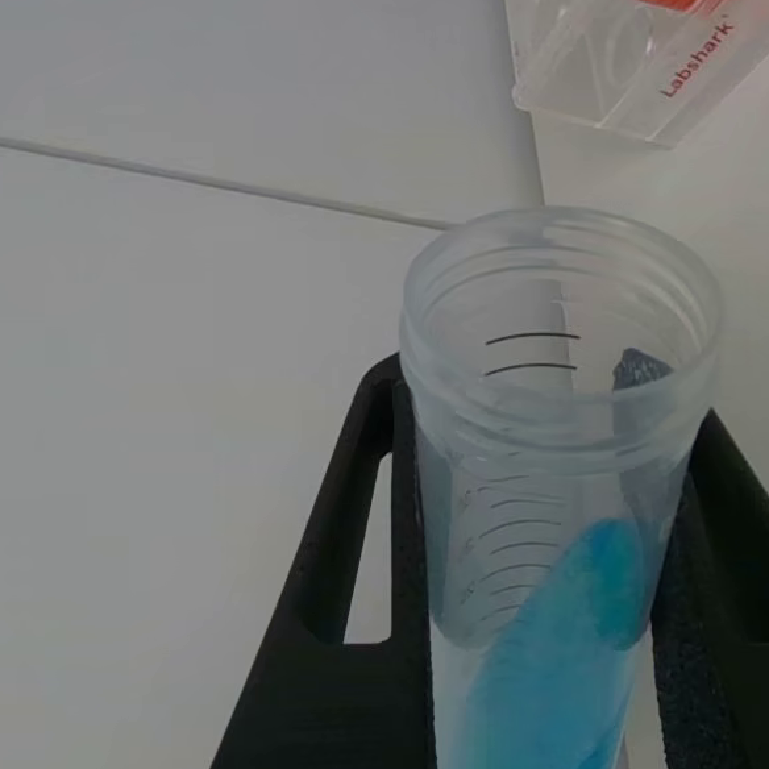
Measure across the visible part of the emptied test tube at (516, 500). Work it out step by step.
True size ~ 3.0 cm
Opposite edges: (422, 500), (677, 500)
Apparent size = 677 - 422 = 255 px
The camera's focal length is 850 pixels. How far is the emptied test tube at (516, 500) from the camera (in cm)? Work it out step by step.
Distance = focal length * true size / apparent size = 850 * 3.0 / 255 = 10.0 cm
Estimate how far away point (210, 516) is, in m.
0.316
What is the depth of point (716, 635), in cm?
7.9
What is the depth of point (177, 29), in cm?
38.8
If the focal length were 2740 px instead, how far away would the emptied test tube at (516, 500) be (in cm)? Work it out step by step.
Distance = focal length * true size / apparent size = 2740 * 3.0 / 255 = 32.2 cm
